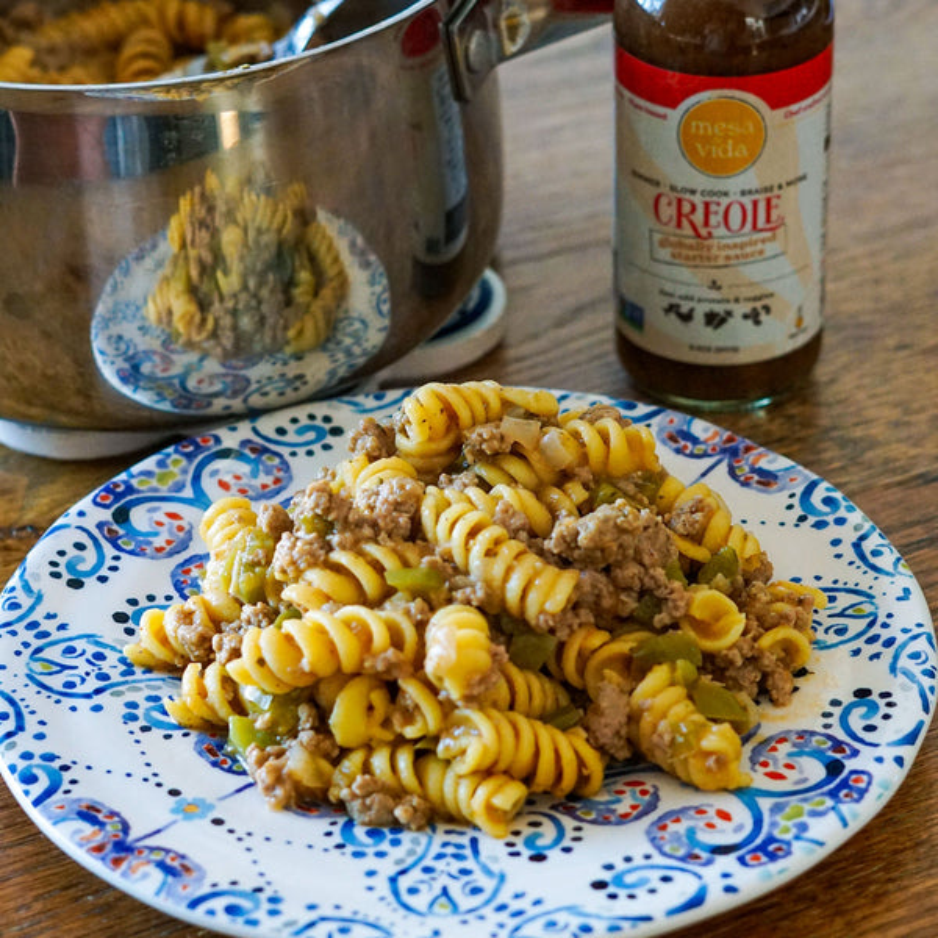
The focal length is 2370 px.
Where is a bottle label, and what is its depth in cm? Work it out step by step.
Position in the image: (721, 210)
Endpoints: (715, 363), (724, 78)
Apparent span = sqrt((724 - 715)^2 + (363 - 78)^2) = 285 px
Real span: about 7.9 cm
Distance from the camera = focal length * real span / apparent span = 2370 * 7.9 / 285 = 65.7 cm
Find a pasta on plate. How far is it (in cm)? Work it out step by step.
Position in the image: (479, 616)
Endpoints: (127, 649), (821, 593)
Apparent span = sqrt((821 - 127)^2 + (649 - 593)^2) = 696 px
Real span: about 16.2 cm
Distance from the camera = focal length * real span / apparent span = 2370 * 16.2 / 696 = 55.2 cm
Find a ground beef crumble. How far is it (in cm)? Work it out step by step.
Position in the image: (385, 804)
Endpoints: (340, 793), (432, 818)
Apparent span = sqrt((432 - 340)^2 + (818 - 793)^2) = 95 px
Real span: about 2.1 cm
Distance from the camera = focal length * real span / apparent span = 2370 * 2.1 / 95 = 52.4 cm
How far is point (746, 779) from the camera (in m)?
0.530
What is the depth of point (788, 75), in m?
0.627
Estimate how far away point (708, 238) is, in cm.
65.3
